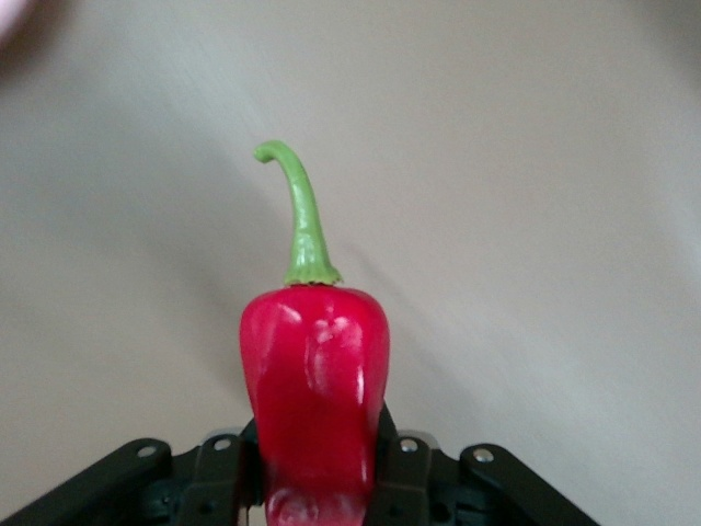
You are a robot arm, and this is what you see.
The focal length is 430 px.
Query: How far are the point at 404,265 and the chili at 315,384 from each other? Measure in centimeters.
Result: about 17.6 centimeters
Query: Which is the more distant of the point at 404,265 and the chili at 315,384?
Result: the point at 404,265
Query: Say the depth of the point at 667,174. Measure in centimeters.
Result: about 28.0 centimeters
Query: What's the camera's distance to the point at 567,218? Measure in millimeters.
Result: about 281 millimeters
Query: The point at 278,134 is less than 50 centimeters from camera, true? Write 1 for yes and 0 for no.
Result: 1
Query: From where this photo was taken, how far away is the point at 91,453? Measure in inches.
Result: about 11.1 inches
